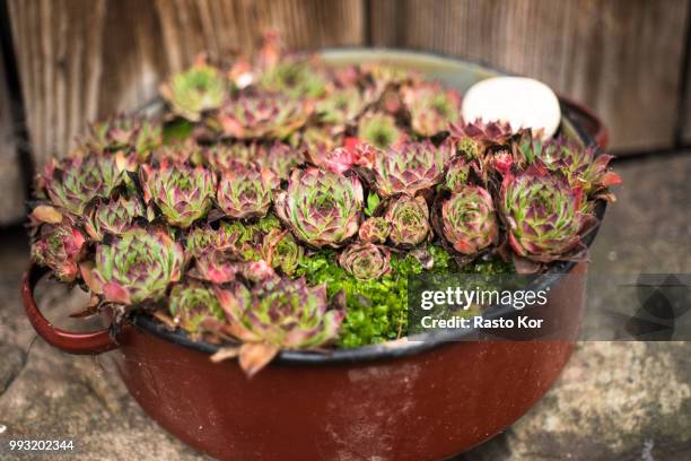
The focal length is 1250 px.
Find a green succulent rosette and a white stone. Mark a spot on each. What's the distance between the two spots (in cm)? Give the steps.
Green succulent rosette: at (136, 267), depth ≈ 62.3 cm
White stone: at (514, 103), depth ≈ 74.4 cm
Gap across the image ≈ 22.6 cm
Depth gap = 74.4 − 62.3 = 12.1 cm
Distance = √(gap across the image² + depth gap²) = √(22.6² + 12.1²) = 25.6 cm
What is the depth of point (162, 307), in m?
0.625
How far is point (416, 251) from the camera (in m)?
0.661
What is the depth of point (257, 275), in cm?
63.3
